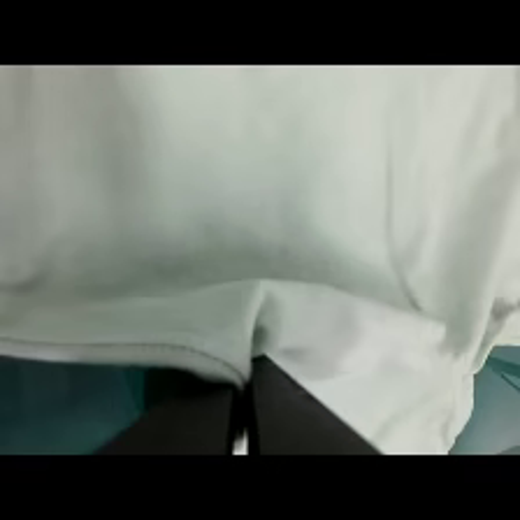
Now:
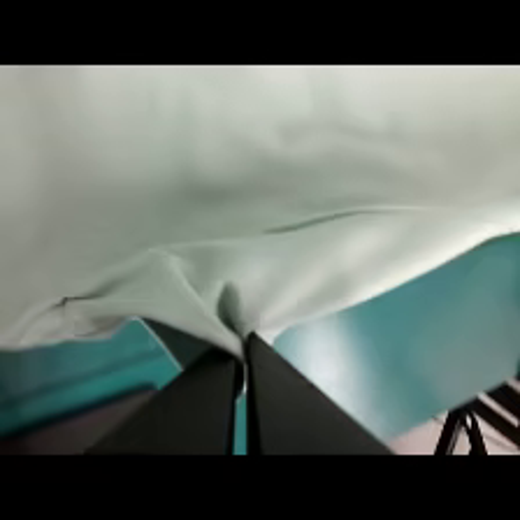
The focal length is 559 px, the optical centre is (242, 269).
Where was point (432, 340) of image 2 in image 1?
out of view
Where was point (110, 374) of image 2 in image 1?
out of view
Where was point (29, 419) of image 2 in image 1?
out of view
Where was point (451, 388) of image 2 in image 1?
out of view
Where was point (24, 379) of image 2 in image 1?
out of view
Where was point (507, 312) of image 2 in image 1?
out of view
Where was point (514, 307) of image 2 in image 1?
out of view
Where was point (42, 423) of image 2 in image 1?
out of view
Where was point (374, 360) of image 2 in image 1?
out of view
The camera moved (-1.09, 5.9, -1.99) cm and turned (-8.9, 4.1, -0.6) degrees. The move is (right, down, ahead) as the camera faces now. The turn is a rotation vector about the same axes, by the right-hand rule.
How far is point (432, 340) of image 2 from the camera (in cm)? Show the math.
In image 1: out of view, so can't triangulate
Depth by eye ≈ 47.8 cm
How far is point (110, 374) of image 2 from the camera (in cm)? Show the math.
In image 1: out of view, so can't triangulate
Depth by eye ≈ 31.2 cm
